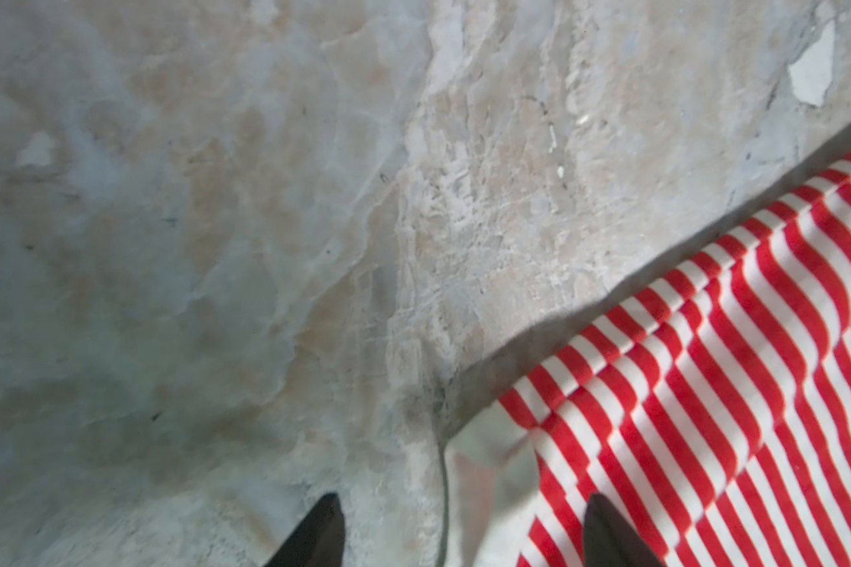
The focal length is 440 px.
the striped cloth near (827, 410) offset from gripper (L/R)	right: 4.7 inches
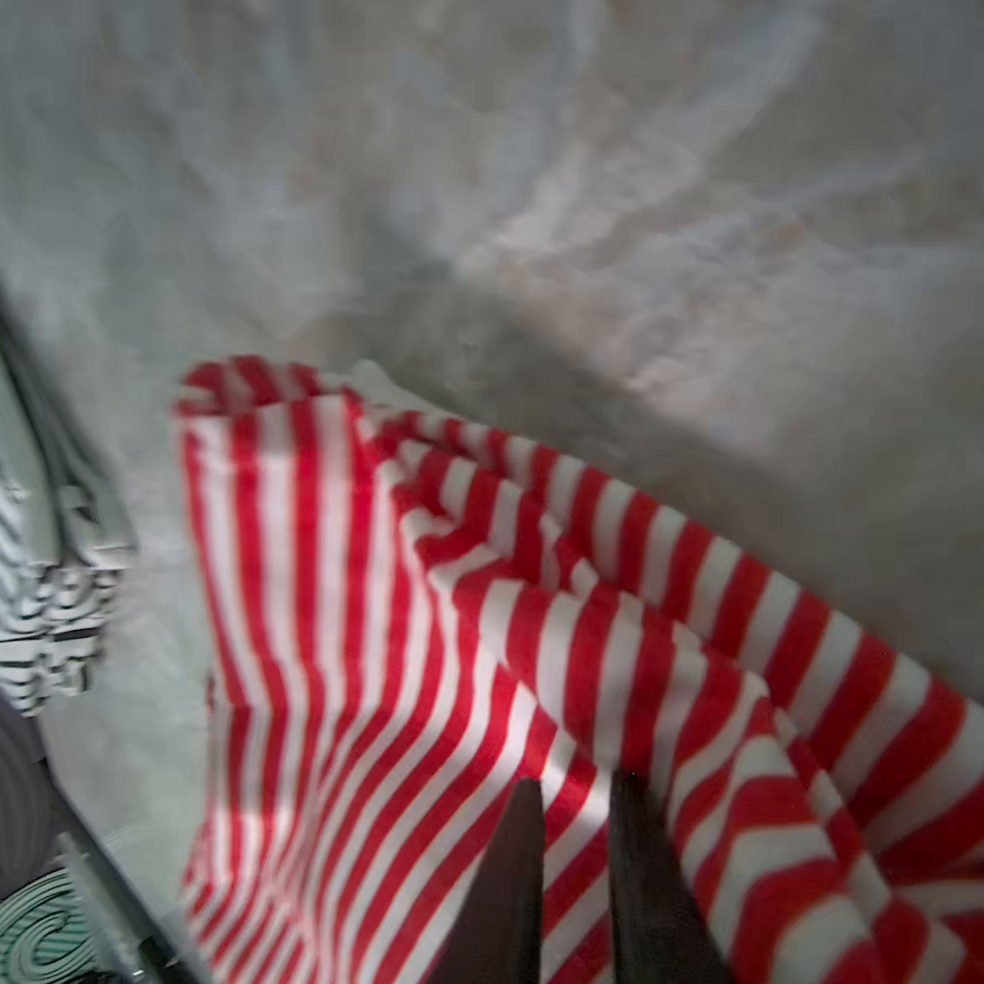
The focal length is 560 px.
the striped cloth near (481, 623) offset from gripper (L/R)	left: 0.6 inches
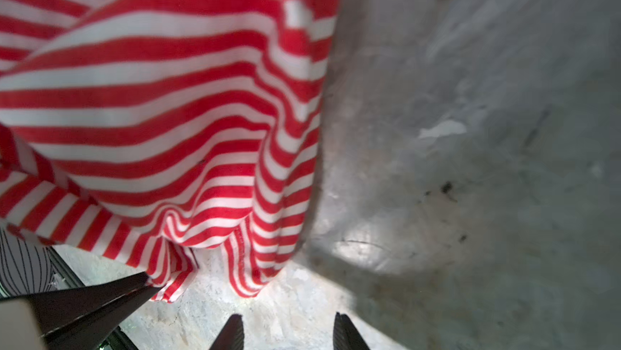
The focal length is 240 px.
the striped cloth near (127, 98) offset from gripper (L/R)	left: 1.7 inches
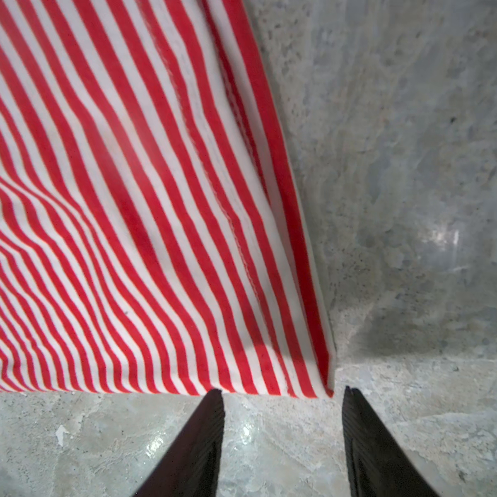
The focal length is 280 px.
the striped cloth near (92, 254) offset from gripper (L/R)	left: 3.0 inches
